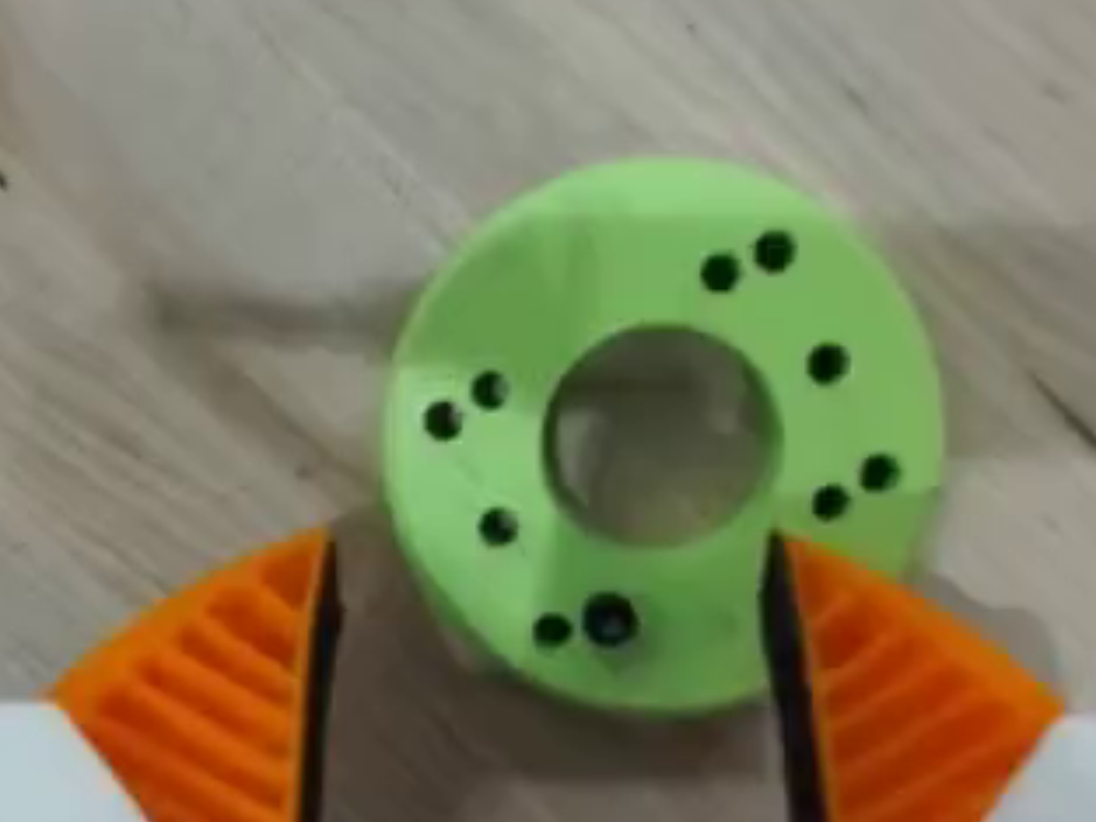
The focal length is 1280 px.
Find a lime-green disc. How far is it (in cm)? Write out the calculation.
Location: (653, 239)
Opposite edges: (446, 610), (866, 244)
Size in pixels = √((866 - 446)² + (610 - 244)²) = 557 px
True size ≈ 8.8 cm
Distance = focal length · true size / size in pixels = 1280 · 8.8 / 557 = 20.2 cm
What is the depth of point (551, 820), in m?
0.230
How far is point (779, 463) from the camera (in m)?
0.204
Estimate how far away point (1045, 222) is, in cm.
21.8
